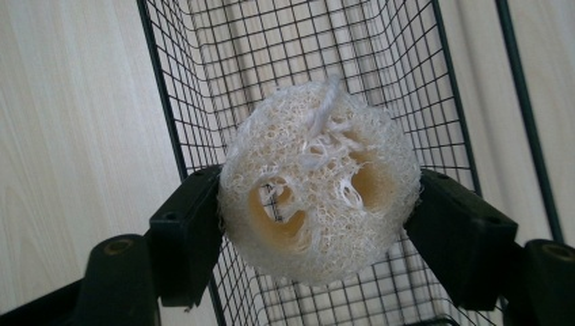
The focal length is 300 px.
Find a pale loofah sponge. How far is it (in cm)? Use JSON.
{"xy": [322, 159], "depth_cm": 7.0}
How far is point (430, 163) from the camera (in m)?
0.226
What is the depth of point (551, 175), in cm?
22.3
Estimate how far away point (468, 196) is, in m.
0.075
